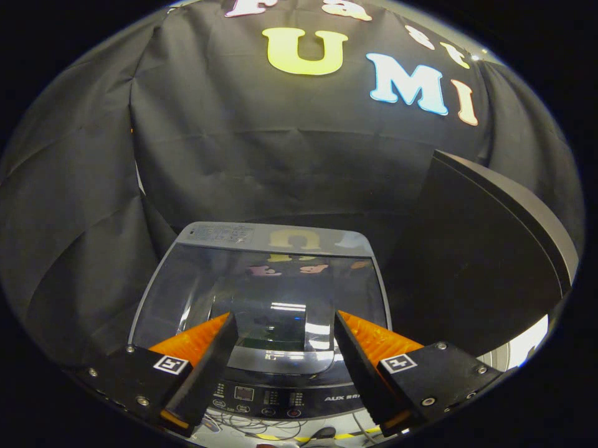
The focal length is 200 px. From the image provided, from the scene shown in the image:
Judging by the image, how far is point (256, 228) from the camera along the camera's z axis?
1.302 feet

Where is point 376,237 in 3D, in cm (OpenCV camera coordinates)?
(36.3, 6.9, 90.5)

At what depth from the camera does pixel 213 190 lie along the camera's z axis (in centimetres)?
67.2

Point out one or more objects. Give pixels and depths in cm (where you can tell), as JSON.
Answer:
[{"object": "top-loading washing machine", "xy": [260, 293], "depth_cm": 28.5}, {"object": "large dark curved panel", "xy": [484, 249]}]

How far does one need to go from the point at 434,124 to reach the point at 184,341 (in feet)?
3.32

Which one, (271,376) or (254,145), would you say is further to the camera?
(254,145)

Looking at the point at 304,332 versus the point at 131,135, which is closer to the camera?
the point at 304,332

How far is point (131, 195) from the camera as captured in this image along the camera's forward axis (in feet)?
1.62

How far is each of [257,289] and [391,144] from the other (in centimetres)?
75.1

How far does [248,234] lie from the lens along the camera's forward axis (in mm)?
379

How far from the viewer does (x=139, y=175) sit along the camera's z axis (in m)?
0.54

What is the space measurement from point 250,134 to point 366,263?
58.7 cm

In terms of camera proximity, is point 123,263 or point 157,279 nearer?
point 157,279

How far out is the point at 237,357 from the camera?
0.19m

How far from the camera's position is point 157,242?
64.0 cm

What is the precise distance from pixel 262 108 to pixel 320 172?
34.2 centimetres

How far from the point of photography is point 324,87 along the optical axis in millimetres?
570

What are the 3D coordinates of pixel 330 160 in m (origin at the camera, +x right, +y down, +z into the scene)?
(0.118, -0.272, 0.718)
